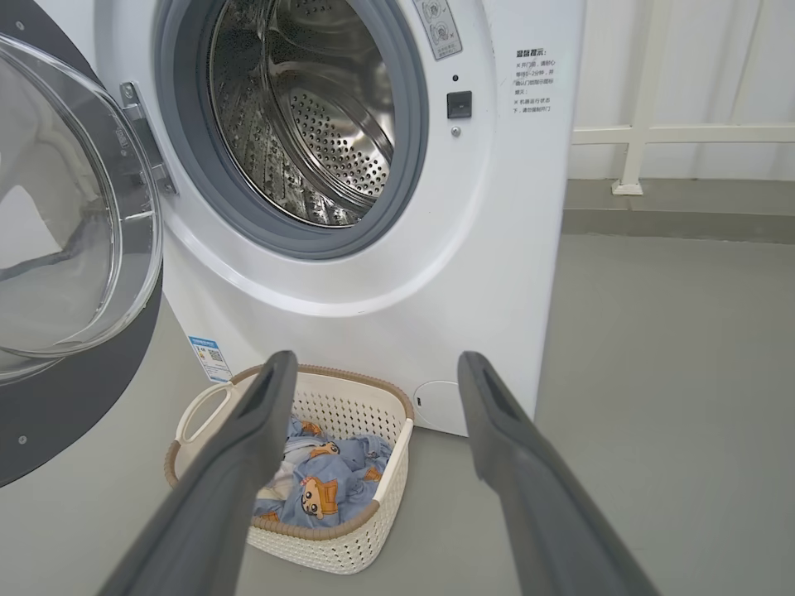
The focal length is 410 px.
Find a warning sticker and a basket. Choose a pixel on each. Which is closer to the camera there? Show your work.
Warning sticker: at (535, 67), depth ≈ 29.9 cm
Basket: at (351, 402), depth ≈ 57.0 cm
Compare the depths: 29.9 < 57.0
Answer: warning sticker
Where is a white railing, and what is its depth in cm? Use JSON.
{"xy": [634, 135], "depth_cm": 95.2}
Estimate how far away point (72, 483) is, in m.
0.625
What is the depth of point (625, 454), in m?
0.531
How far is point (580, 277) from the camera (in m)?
0.886
